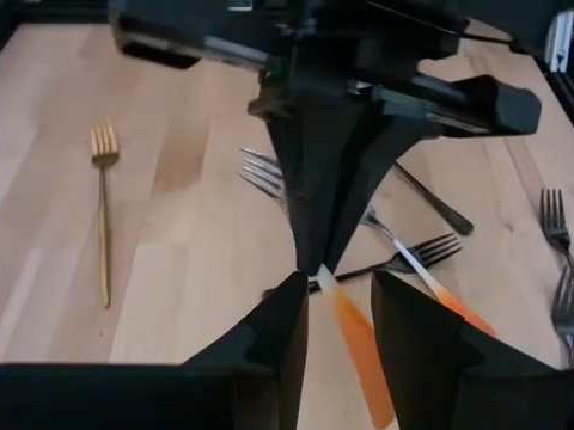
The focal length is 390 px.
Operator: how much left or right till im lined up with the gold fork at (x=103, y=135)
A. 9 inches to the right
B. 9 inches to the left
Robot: B. 9 inches to the left
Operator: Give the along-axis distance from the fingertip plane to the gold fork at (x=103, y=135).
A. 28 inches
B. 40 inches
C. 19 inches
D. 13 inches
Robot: D. 13 inches
